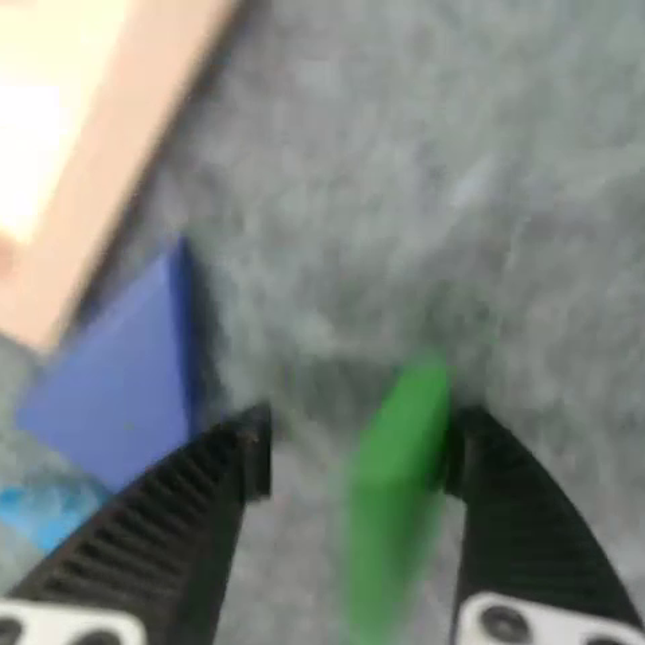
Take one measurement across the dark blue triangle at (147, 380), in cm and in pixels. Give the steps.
True size ≈ 2.6 cm
Opposite edges: (91, 324), (193, 425)
Size in the image = √((193 - 91)² + (425 - 324)²) = 144 px
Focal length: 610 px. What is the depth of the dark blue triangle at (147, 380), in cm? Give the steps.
Distance = focal length × true size / size in the image = 610 × 2.6 / 144 = 11.0 cm
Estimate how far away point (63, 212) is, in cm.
9.0
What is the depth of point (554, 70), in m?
0.09
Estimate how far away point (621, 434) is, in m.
0.12
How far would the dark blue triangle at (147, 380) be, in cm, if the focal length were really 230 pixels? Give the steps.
Distance = focal length × true size / size in the image = 230 × 2.6 / 144 = 4.2 cm
